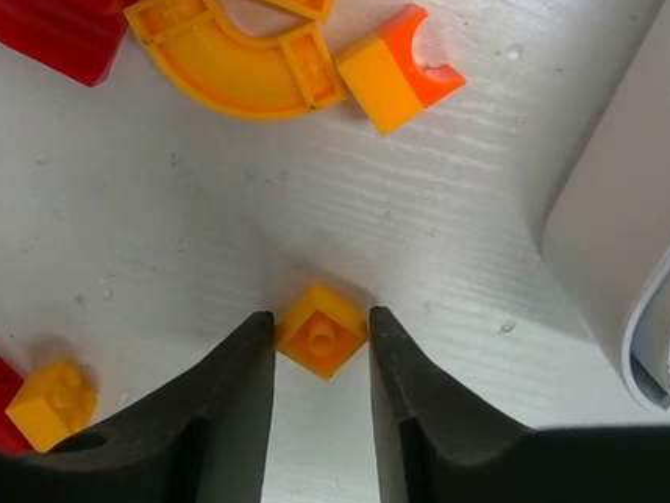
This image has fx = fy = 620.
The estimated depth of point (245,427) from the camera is 106 mm.
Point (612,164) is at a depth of 121 mm.
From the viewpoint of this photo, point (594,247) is 119 mm away.
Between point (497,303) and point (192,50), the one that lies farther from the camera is point (497,303).
